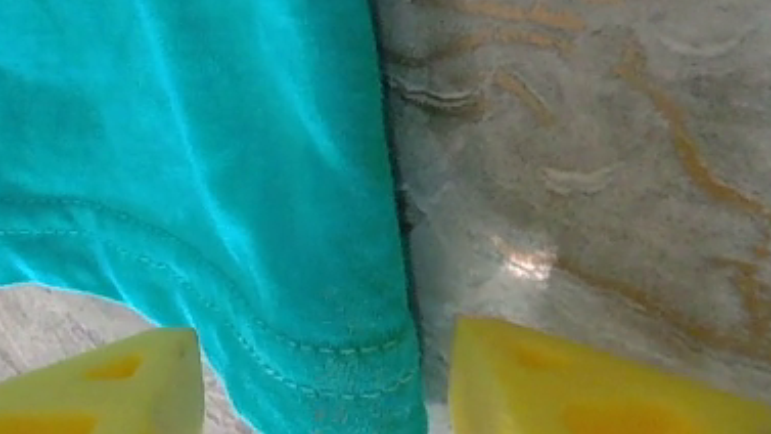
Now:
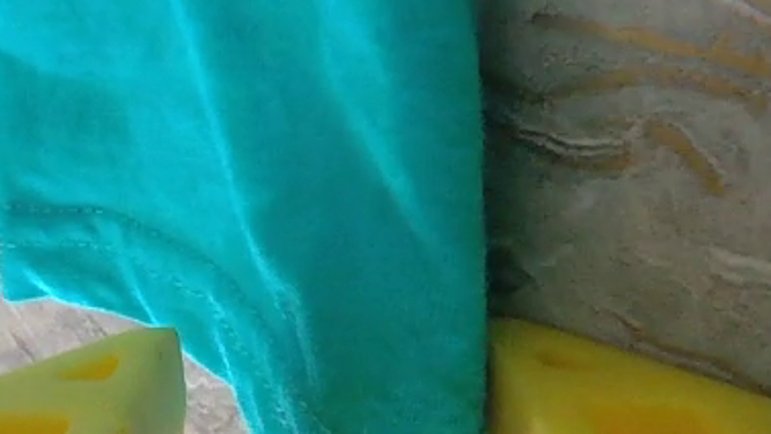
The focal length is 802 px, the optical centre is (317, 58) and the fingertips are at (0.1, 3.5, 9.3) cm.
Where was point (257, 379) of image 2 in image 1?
[219, 322]
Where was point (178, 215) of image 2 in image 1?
[145, 197]
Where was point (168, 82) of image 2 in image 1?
[135, 80]
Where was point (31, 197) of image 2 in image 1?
[17, 190]
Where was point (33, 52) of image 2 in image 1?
[20, 63]
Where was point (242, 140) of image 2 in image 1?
[198, 114]
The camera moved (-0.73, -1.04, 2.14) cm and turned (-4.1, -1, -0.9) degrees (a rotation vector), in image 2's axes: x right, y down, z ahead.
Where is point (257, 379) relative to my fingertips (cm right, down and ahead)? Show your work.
Same point in image 1: (219, 322)
Lens distortion: small
With the camera's turn undone = (219, 322) rotated by (4.1, 1, 0.9) degrees = (231, 258)
Parallax in y = 258 - 379 = -121 px
Pixels from centre = 258 - 58 = 200 px
Depth = (focal length × move down - pixels from centre × move ahead) / parallax = (802 × (-1.04) - 200 × 2.14) / (-121) = (-834.08 - 428) / (-121) = -1262.08 / (-121) = 10.4 cm
Right of the camera = (x - centre x) × depth / focal length = (257 - 317) × 10.4 / 802 = -0.8 cm
Down from the camera = (y - centre y) × depth / focal length = (379 - 58) × 10.4 / 802 = 4.2 cm
From the fingertips = (right, down, depth) - fingertips = (-0.8, 4.2, 10.4) - (0.1, 3.5, 9.3) = (-0.9, 0.7, 1.1) cm
Between the fingers? maybe
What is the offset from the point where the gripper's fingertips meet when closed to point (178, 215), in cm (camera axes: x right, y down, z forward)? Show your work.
Same point in image 1: (145, 197)
Lens distortion: small
With the camera's turn undone = (145, 197) rotated by (4.1, 1, 0.9) degrees = (159, 136)
Parallax in y = 136 - 215 = -79 px
Pixels from centre = 136 - 58 = 78 px
Depth = (focal length × move down - pixels from centre × move ahead) / parallax = (802 × (-1.04) - 78 × 2.14) / (-79) = (-834.08 - 166.92) / (-79) = -1001 / (-79) = 12.7 cm
Right of the camera = (x - centre x) × depth / focal length = (178 - 317) × 12.7 / 802 = -2.2 cm
Down from the camera = (y - centre y) × depth / focal length = (215 - 58) × 12.7 / 802 = 2.5 cm
From the fingertips = (right, down, depth) - fingertips = (-2.2, 2.5, 12.7) - (0.1, 3.5, 9.3) = (-2.3, -1.0, 3.4) cm
Between the fingers? no
